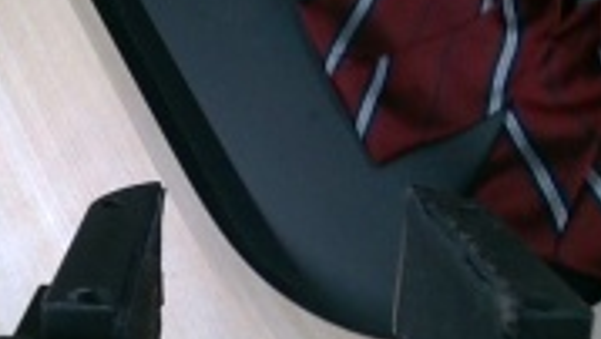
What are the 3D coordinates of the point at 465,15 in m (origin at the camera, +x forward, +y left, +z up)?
(0.250, -0.053, 0.051)

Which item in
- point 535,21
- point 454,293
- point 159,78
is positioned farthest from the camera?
point 159,78

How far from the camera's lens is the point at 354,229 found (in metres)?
0.243

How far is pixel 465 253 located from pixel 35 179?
0.690 ft

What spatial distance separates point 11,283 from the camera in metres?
0.252

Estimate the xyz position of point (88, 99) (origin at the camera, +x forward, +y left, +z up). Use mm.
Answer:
(264, 79, 26)

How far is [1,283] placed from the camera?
25.2 cm

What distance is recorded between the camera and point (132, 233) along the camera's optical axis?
86mm

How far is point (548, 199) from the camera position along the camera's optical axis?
0.219 metres

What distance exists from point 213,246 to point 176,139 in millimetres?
39

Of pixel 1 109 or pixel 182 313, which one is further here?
pixel 1 109

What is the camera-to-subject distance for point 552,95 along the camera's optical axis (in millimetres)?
229

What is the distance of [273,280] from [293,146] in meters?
0.046

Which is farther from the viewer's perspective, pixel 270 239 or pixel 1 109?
pixel 1 109

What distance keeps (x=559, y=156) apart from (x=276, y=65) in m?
0.095

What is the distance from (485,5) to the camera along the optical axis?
24.8 cm

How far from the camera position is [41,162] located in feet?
0.855
